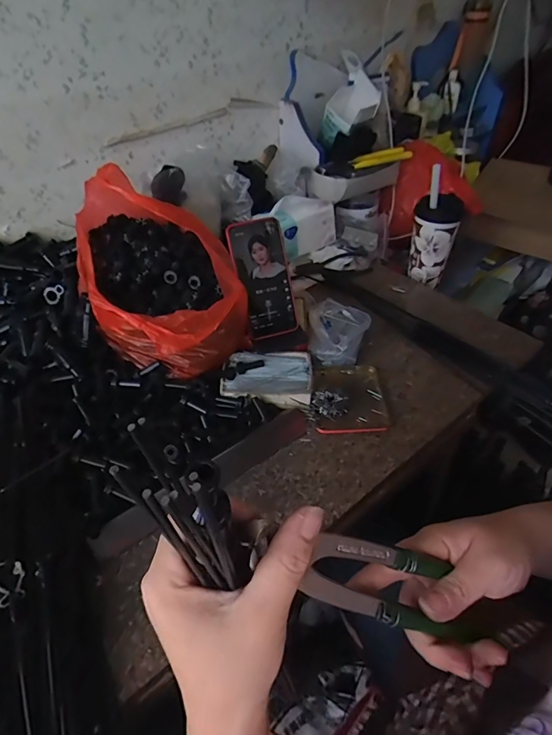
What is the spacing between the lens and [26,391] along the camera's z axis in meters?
0.52

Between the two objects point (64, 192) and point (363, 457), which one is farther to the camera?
point (64, 192)

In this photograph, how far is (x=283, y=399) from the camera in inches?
22.94

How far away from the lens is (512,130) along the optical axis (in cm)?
127.1

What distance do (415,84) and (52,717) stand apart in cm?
132.2

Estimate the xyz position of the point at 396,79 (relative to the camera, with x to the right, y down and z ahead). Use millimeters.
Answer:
(293, -703, 1032)

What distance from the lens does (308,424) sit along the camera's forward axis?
1.879ft

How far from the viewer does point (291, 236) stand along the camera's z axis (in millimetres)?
788

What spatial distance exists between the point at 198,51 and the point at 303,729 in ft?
4.48

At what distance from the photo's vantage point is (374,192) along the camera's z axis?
92.4 centimetres

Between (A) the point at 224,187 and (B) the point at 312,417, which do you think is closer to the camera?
(B) the point at 312,417

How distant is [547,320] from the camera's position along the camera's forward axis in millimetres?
1250

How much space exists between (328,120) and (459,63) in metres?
0.70

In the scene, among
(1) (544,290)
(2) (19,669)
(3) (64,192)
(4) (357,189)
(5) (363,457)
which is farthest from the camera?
(1) (544,290)

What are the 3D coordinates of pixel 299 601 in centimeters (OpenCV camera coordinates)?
(6.2, 60.8, 109.9)

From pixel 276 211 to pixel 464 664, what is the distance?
714mm

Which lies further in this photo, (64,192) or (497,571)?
(64,192)

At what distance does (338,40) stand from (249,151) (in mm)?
306

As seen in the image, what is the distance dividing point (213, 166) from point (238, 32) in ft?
0.79

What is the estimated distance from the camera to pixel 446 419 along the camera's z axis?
1.880 feet

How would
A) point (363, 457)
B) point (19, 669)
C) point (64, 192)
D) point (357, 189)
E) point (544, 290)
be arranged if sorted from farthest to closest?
point (544, 290)
point (357, 189)
point (64, 192)
point (363, 457)
point (19, 669)

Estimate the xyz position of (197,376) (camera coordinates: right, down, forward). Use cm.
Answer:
(-10.8, 1.2, 58.3)

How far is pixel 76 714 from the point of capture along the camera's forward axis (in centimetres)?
35.1
